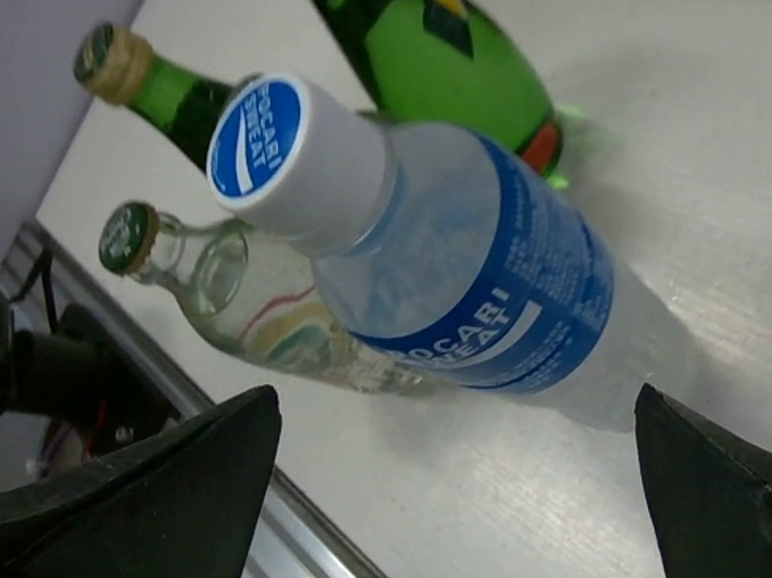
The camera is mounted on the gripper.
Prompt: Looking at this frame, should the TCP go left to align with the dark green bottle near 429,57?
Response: Yes

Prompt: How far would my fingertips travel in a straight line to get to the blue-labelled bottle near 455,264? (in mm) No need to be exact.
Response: Straight-line range from the fingertips to the blue-labelled bottle near 455,264: 34 millimetres.

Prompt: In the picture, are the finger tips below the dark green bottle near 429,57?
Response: Yes.

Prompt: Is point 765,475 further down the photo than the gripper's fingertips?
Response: Yes.

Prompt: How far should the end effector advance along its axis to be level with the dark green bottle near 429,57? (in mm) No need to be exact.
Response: The gripper's remaining advance to be level with the dark green bottle near 429,57 is 156 millimetres.

